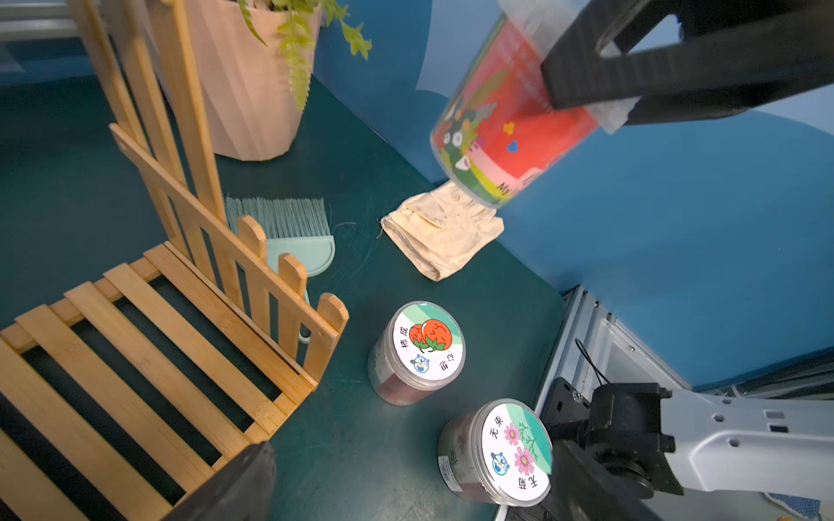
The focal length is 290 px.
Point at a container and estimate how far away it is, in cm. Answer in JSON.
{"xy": [418, 353], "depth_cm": 27.4}
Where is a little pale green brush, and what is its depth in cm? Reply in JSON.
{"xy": [291, 219], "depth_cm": 37.9}
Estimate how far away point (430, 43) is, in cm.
46.0
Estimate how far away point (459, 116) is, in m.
0.130
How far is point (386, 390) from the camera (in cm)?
30.3
